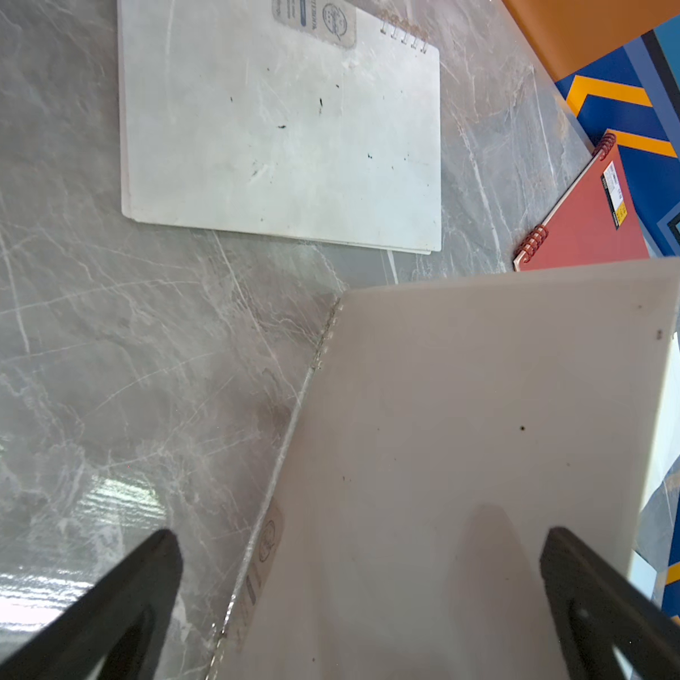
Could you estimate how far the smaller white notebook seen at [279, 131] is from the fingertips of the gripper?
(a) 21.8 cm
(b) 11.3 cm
(a) 21.8 cm
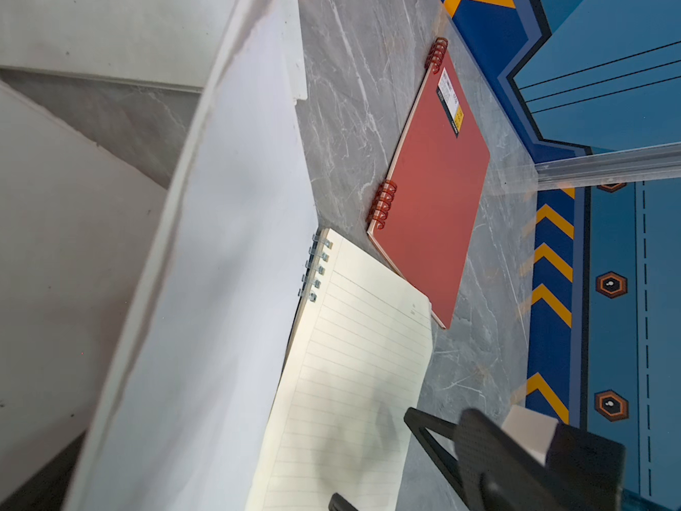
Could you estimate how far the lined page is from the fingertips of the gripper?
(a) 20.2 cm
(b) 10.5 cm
(a) 20.2 cm
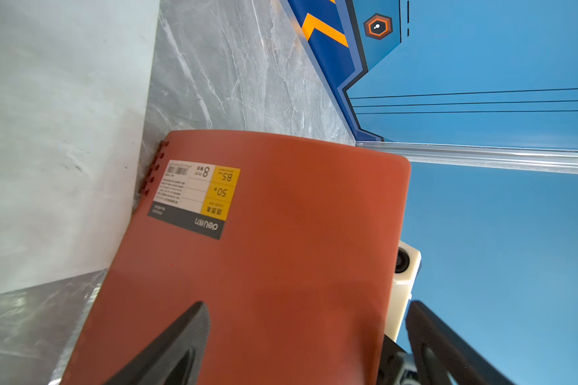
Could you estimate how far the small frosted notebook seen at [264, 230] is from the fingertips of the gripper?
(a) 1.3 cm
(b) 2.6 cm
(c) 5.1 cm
(c) 5.1 cm
